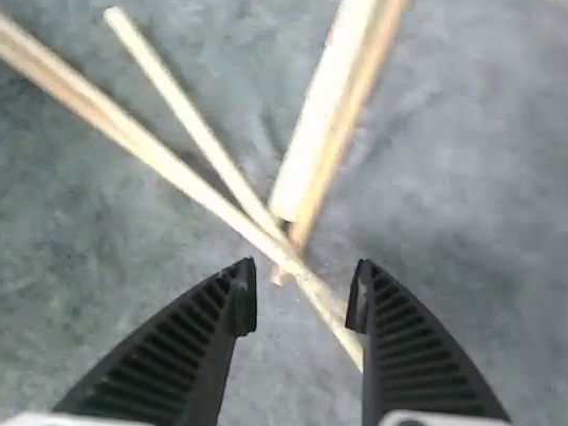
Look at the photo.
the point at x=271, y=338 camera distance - 187 mm
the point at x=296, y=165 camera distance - 186 mm
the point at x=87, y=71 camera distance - 191 mm
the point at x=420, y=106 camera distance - 185 mm
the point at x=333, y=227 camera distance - 185 mm
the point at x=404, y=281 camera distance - 183 mm
